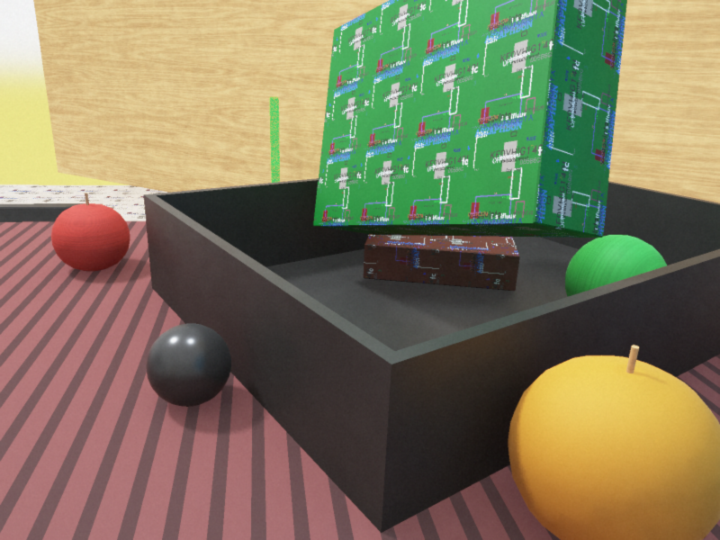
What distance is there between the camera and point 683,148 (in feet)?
9.07

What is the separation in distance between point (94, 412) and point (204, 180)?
4.17 m

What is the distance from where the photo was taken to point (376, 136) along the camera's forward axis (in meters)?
0.40

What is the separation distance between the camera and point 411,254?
18.48 inches

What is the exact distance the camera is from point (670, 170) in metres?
2.82

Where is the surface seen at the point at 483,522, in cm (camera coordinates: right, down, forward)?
(5.0, 10.2, 23.3)

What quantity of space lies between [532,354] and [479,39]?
0.19m

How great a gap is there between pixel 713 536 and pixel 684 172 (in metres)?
2.99

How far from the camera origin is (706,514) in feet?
0.61

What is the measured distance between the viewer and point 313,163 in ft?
12.38

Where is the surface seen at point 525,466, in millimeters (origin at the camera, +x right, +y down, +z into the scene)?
(60, 72, 210)

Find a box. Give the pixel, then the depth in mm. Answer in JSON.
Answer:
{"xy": [472, 118], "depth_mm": 327}

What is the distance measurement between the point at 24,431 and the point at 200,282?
12.2 cm

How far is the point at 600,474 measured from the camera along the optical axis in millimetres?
187

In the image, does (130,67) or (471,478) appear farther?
(130,67)

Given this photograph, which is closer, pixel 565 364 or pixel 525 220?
pixel 565 364

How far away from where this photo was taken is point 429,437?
22.6 centimetres

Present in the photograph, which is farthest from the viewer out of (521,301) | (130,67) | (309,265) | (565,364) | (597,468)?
(130,67)
